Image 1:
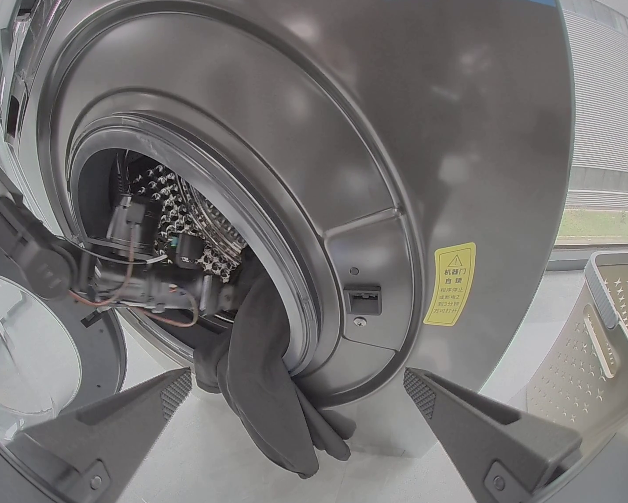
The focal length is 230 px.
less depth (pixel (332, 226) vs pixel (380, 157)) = Pixel (380, 157)
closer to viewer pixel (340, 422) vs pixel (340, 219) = Pixel (340, 219)
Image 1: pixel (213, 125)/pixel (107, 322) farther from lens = Pixel (107, 322)
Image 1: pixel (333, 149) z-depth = 9cm
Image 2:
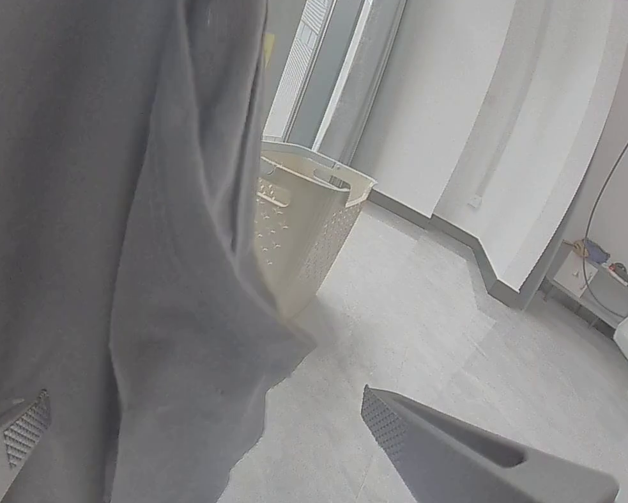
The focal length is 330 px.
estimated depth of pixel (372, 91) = 201cm
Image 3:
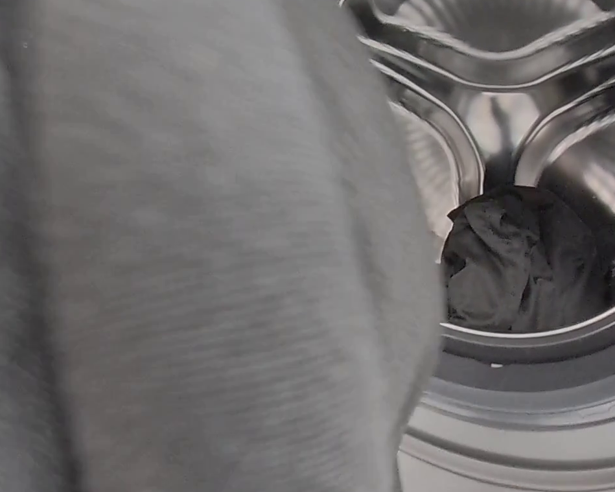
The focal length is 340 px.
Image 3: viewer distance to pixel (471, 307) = 30cm
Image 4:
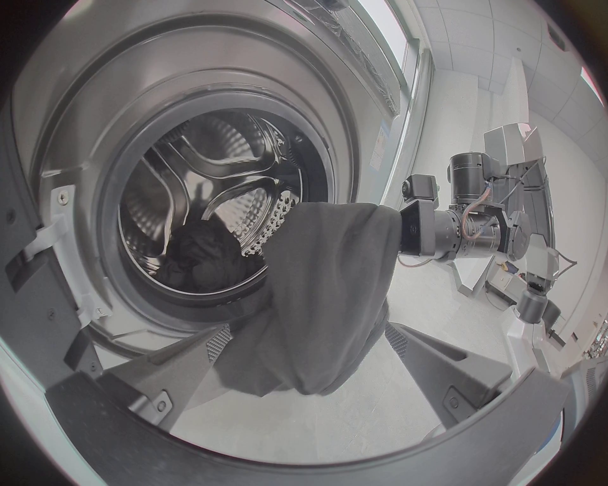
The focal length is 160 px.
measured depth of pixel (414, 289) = 113cm
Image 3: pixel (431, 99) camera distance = 42cm
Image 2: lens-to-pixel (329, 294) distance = 101cm
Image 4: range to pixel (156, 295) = 17cm
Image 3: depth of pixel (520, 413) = 20cm
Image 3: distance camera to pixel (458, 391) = 23cm
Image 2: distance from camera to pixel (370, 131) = 224cm
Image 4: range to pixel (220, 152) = 36cm
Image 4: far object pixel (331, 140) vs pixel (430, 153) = Pixel (430, 153)
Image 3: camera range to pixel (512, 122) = 37cm
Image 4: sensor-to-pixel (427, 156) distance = 166cm
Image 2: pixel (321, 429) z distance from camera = 57cm
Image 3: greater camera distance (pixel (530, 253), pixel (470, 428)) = Pixel (530, 253)
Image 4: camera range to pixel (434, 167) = 164cm
